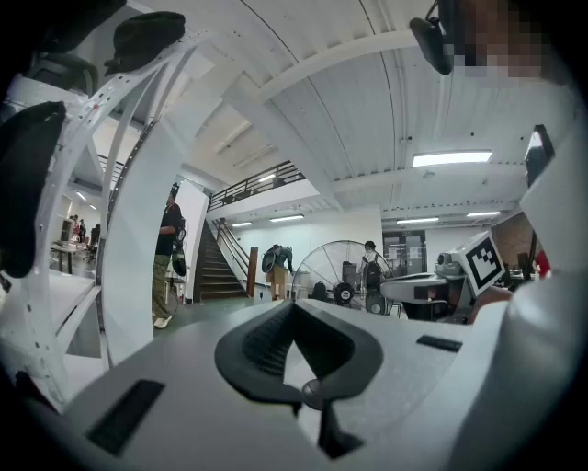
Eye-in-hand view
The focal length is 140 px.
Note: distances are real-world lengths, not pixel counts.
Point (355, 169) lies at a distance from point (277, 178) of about 231.0cm.
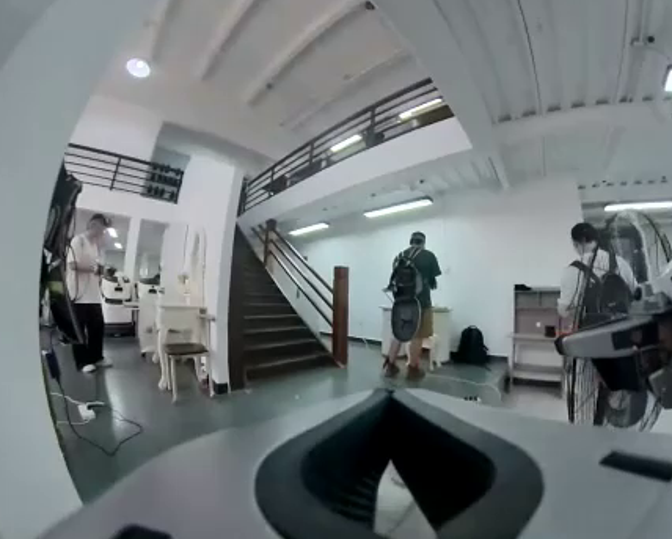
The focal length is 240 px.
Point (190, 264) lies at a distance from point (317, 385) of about 202.5cm.
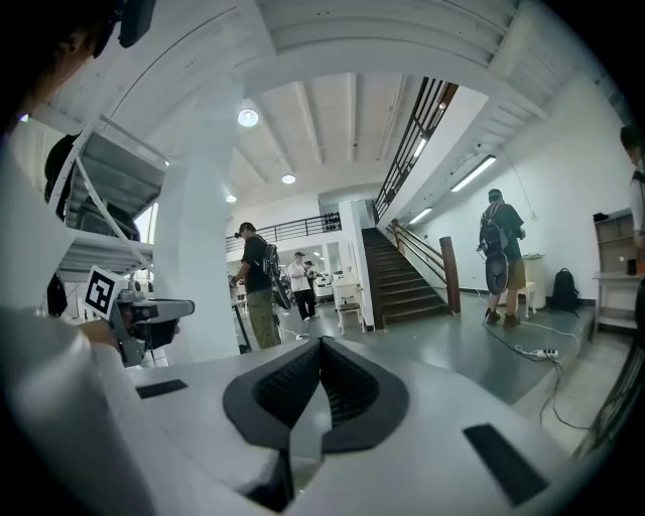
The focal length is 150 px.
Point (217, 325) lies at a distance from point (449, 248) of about 304.6cm.
